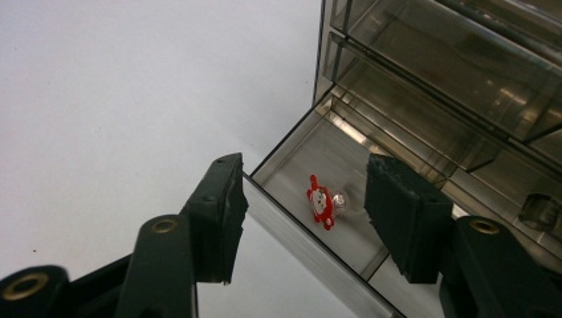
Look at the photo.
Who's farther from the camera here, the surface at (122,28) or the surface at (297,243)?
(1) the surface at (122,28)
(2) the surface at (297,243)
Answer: 1
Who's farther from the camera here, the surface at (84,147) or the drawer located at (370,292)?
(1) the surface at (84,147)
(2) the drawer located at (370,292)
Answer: 1
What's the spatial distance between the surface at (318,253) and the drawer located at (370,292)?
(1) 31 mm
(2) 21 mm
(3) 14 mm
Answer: 1
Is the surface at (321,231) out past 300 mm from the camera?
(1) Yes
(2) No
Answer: 2
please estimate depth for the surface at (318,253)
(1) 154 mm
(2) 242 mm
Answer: 1
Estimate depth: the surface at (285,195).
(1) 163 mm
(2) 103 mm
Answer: 1
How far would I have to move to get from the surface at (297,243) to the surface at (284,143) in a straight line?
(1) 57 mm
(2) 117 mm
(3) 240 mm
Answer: 1
